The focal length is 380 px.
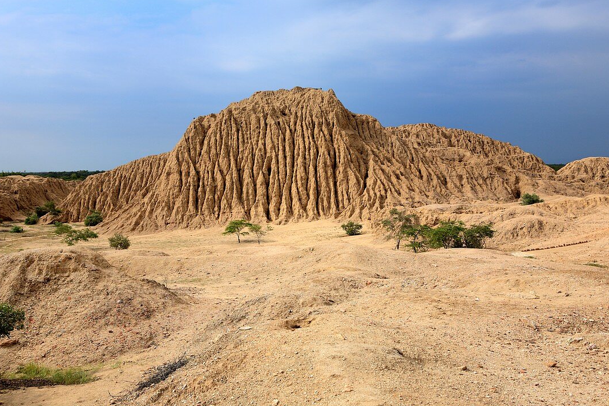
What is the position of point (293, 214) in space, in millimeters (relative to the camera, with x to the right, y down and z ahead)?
(-1166, 1227, 40818)

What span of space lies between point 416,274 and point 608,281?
5.61 m

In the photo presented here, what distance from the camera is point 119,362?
8.17 m

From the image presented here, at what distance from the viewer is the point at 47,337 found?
30.4 feet

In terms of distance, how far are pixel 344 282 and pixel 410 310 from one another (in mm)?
3292

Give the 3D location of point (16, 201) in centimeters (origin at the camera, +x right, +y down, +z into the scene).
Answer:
(-4492, -18, 5940)

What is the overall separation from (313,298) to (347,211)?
29.8 metres

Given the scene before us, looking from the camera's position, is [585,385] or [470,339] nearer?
[585,385]

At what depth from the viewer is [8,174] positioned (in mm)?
78434

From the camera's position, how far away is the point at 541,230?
23862mm

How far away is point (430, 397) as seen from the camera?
4.68 meters

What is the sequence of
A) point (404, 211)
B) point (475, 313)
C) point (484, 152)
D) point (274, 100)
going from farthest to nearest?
1. point (484, 152)
2. point (274, 100)
3. point (404, 211)
4. point (475, 313)

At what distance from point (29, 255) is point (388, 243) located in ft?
66.7

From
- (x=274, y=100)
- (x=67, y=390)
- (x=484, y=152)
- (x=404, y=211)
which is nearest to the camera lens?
(x=67, y=390)

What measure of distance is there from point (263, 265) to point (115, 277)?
7.79 m

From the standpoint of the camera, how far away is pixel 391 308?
29.0ft

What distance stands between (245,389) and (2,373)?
19.4ft

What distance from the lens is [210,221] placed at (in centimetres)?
4116

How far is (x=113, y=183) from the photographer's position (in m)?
53.3

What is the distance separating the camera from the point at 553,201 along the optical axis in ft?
94.5

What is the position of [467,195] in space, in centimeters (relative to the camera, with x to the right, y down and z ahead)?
(1879, -86, 4366)

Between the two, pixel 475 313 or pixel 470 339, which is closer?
pixel 470 339

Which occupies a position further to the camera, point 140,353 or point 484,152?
point 484,152
